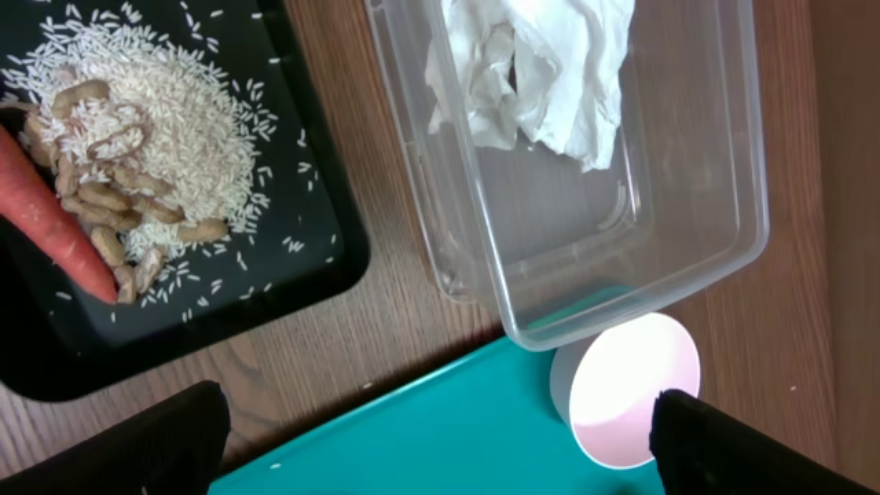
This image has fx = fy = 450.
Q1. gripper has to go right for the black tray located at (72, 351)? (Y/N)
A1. N

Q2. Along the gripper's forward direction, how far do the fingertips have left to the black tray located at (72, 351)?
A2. 126mm.

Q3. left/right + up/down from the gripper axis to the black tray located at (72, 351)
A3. Left by 207mm / down by 89mm.

